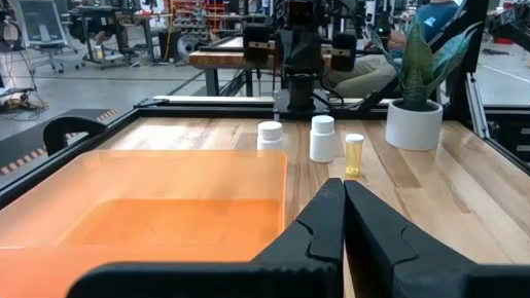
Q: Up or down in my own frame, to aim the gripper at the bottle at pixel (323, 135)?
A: down
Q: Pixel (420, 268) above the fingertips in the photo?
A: no
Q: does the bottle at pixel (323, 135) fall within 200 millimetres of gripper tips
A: no
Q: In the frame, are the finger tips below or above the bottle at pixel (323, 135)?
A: below
